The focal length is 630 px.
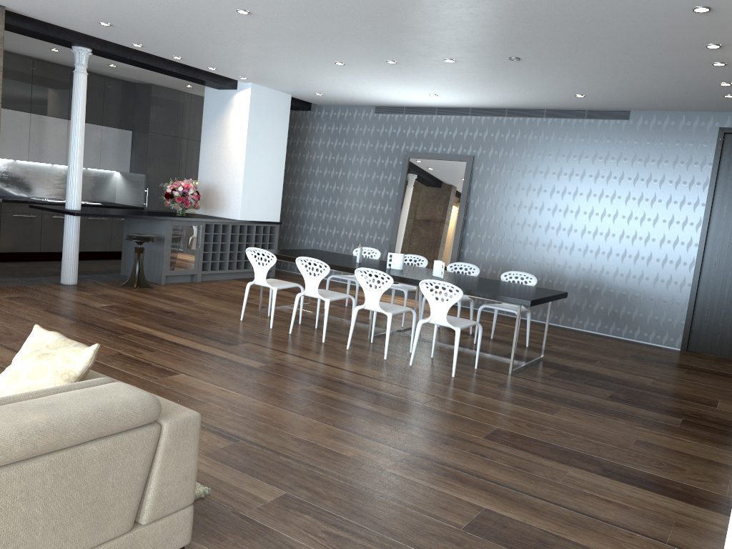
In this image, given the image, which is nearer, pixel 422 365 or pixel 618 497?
pixel 618 497

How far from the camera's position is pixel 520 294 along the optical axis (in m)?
6.07

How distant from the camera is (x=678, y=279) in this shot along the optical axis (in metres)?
8.08

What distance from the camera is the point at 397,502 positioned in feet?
10.3

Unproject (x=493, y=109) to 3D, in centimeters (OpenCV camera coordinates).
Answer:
(188, -242, 933)

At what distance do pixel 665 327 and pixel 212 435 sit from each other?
654 cm

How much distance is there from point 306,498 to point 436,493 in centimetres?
69

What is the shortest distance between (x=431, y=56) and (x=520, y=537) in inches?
198

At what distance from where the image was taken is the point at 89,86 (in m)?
10.2

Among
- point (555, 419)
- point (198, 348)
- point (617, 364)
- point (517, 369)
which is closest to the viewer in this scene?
point (555, 419)

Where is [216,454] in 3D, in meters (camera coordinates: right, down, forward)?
(-0.82, 0.98, 3.47)

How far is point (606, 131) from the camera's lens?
8482 mm

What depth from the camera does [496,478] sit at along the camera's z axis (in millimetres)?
3556

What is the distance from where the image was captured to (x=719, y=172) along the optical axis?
786 centimetres

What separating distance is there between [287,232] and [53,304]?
209 inches

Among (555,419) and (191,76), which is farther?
(191,76)

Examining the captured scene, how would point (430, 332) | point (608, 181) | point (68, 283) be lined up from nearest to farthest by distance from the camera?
point (430, 332) → point (68, 283) → point (608, 181)

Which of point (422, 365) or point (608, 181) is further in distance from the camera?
point (608, 181)

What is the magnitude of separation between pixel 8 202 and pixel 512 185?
721 cm

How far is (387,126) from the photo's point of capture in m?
10.3

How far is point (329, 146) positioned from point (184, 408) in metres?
8.94

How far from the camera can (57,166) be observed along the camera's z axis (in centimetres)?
1032

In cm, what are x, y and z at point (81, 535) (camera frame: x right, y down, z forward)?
(-93, 85, 207)
